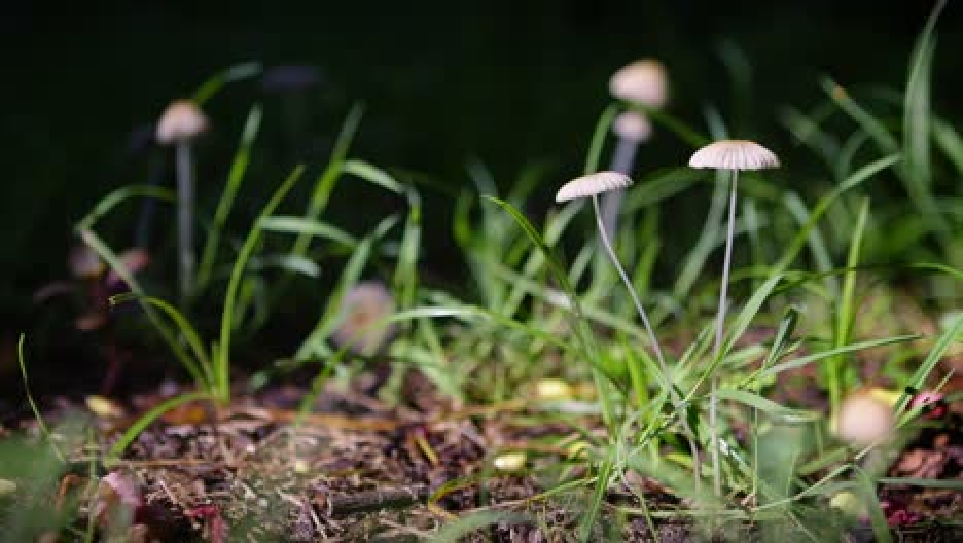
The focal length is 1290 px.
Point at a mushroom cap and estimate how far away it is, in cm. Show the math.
Pixel: (733, 157)
Edge pixels: (692, 155), (778, 159)
Size in the image = sqrt((778 - 692)^2 + (159 - 155)^2) = 86 px
Actual size: about 1.7 cm
Depth = focal length * actual size / size in the image = 1290 * 1.7 / 86 = 25.5 cm
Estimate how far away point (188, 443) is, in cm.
30.8
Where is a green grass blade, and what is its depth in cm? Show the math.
Pixel: (237, 284)
Edge pixels: (215, 395), (297, 167)
Size in the image = sqrt((297 - 215)^2 + (395 - 167)^2) = 242 px
Actual size: about 6.0 cm
Depth = focal length * actual size / size in the image = 1290 * 6.0 / 242 = 32.0 cm
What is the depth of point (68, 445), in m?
0.30
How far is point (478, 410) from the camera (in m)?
0.33
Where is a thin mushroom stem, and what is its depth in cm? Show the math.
Pixel: (723, 323)
Edge pixels: (715, 488), (735, 171)
Size in the image = sqrt((735 - 715)^2 + (488 - 171)^2) = 318 px
Actual size: about 6.4 cm
Depth = focal length * actual size / size in the image = 1290 * 6.4 / 318 = 26.0 cm
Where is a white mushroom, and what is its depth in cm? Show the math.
Pixel: (727, 161)
Edge pixels: (719, 494), (735, 140)
Size in the image = sqrt((735 - 719)^2 + (494 - 140)^2) = 354 px
Actual size: about 6.9 cm
Depth = focal length * actual size / size in the image = 1290 * 6.9 / 354 = 25.1 cm
